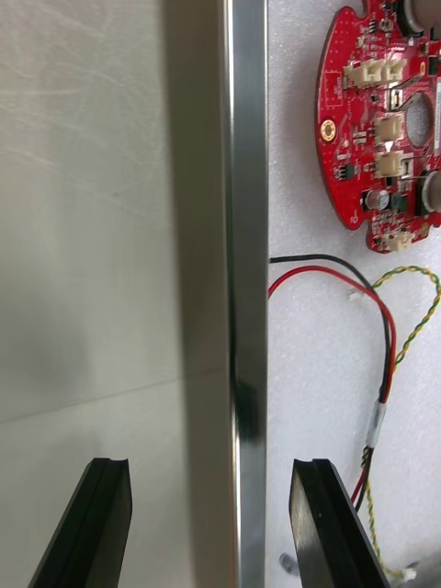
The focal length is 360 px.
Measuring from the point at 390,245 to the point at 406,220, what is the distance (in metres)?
0.015

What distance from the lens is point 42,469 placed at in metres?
0.121

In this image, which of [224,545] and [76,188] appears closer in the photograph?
[76,188]

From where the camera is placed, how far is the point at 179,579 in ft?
0.519

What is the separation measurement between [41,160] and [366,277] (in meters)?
0.133

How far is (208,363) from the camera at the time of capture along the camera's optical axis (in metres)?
0.137

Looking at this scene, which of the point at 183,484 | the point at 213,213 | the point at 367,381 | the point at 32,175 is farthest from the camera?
the point at 367,381

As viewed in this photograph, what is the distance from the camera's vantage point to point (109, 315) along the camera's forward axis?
0.386 ft

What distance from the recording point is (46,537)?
0.128 m

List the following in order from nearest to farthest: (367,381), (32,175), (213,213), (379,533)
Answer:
1. (32,175)
2. (213,213)
3. (367,381)
4. (379,533)

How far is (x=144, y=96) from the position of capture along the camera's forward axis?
0.347ft

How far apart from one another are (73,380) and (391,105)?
155 millimetres

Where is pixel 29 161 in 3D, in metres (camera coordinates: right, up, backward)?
(-0.050, 0.036, -0.098)

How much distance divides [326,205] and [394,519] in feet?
0.670

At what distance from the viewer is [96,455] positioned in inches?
5.02

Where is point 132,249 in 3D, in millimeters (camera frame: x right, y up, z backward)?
(-25, 14, -115)

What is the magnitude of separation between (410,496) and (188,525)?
0.153m

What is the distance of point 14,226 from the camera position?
10.1cm

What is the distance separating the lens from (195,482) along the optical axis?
149mm

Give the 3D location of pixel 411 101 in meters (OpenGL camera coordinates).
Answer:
(0.078, 0.075, -0.140)

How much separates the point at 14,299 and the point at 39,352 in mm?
18

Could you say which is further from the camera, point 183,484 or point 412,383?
point 412,383
